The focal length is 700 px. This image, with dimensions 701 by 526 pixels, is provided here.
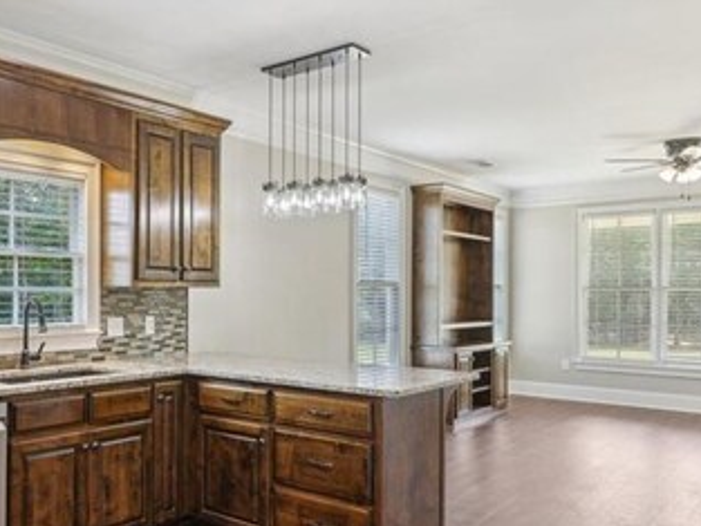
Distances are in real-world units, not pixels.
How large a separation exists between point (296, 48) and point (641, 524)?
3364 millimetres

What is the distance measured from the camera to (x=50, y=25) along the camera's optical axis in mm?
3382

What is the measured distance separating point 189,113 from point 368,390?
2.06 m

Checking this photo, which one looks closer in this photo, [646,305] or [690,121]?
[690,121]

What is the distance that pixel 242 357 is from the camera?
4568mm

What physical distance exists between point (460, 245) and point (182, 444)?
5269mm

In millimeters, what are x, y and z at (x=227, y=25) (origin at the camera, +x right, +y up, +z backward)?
(-632, 1193, -3536)

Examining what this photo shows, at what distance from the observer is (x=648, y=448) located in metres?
6.57

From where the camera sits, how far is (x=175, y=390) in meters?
3.73

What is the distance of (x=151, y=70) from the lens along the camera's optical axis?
419 cm

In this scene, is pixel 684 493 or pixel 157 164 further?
pixel 684 493

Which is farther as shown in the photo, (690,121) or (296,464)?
(690,121)

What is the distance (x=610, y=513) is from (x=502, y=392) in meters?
3.57

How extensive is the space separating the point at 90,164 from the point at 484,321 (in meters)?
5.72

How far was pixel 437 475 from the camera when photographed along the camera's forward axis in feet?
12.0

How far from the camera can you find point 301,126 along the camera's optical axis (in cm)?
549

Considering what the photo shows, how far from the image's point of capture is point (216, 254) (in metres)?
4.39

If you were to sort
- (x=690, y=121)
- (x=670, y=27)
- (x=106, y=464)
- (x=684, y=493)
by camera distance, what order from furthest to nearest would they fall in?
(x=690, y=121)
(x=684, y=493)
(x=670, y=27)
(x=106, y=464)

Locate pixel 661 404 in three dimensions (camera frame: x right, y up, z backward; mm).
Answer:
(3404, -1611, -8752)

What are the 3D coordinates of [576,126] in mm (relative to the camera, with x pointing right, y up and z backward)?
(1747, 1088, -6192)

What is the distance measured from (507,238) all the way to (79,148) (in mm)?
7129

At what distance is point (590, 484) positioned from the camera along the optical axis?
529 cm

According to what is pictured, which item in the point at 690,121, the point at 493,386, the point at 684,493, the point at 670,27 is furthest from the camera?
the point at 493,386
